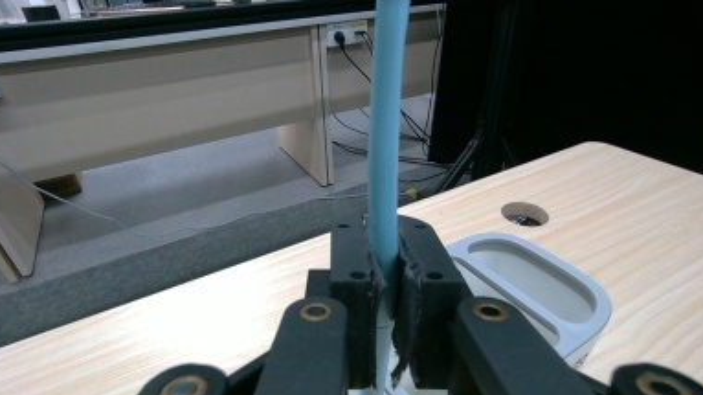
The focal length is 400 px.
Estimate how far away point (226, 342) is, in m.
0.312
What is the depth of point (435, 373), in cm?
8.3
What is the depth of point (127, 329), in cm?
32.5
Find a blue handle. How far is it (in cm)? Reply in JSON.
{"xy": [384, 138], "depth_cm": 8.6}
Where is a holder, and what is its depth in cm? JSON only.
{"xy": [546, 293], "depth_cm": 20.0}
